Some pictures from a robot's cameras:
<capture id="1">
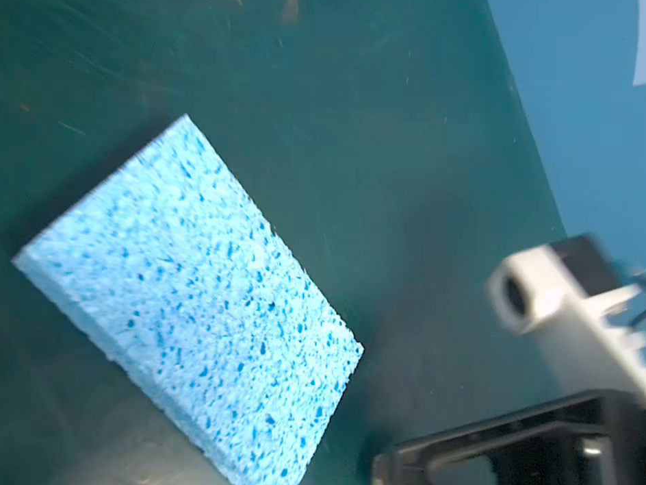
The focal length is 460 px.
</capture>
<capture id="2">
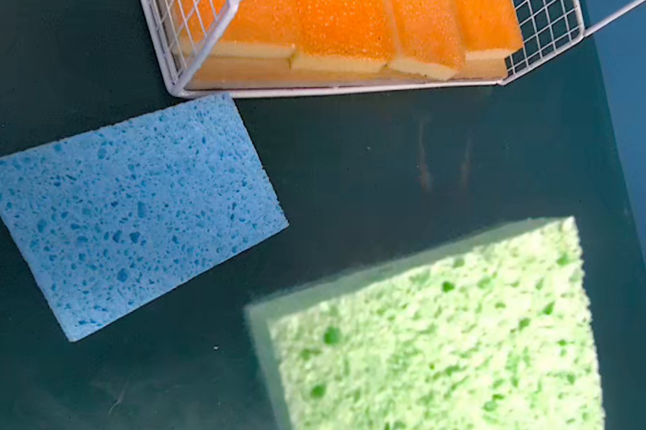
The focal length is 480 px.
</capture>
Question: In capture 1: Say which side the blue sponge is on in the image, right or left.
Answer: left

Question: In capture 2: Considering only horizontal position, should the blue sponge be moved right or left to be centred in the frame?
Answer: right

